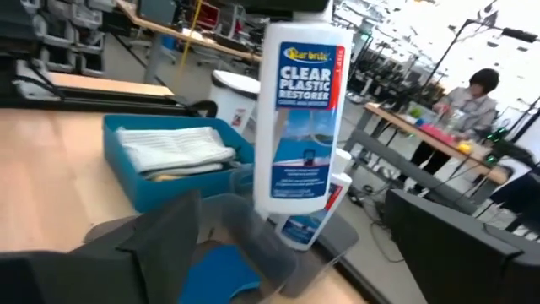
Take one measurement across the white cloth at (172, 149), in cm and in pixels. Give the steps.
Actual span ≈ 17.6 cm
Endpoints: (127, 150), (233, 148)
Apparent span = sqrt((233 - 127)^2 + (150 - 148)^2) = 106 px
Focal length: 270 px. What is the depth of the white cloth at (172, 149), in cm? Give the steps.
Distance from the camera = focal length * actual span / apparent span = 270 * 17.6 / 106 = 44.8 cm
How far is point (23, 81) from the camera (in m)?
0.495
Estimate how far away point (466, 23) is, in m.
3.889
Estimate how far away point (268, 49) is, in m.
0.203
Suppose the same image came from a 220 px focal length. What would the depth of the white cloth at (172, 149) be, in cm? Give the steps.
Distance from the camera = focal length * actual span / apparent span = 220 * 17.6 / 106 = 36.5 cm
